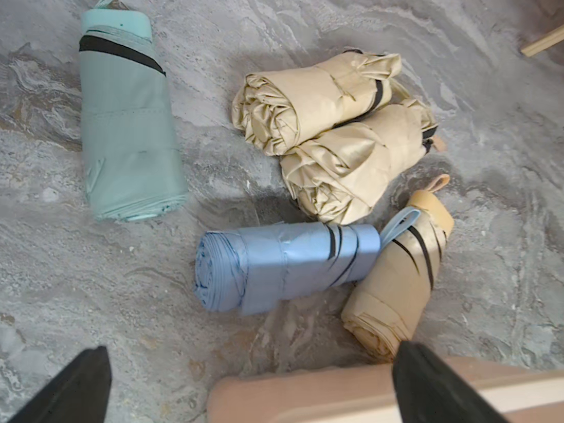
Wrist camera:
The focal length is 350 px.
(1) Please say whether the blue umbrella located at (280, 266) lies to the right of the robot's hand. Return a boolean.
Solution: True
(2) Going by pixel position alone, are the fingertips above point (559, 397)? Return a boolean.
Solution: True
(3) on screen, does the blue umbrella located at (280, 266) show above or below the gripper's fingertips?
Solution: Above
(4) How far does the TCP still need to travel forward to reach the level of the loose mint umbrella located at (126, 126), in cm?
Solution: 16.9 cm
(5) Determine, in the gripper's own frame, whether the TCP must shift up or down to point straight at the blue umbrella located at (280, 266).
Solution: Down
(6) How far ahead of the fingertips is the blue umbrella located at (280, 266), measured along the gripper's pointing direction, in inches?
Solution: 5.1 in
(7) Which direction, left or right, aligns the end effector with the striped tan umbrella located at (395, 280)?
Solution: Right
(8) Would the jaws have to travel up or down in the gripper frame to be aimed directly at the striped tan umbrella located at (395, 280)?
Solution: Down
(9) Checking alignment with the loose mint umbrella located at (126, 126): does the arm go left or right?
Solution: Left
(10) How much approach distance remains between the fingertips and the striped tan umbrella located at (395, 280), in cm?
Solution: 15.8 cm
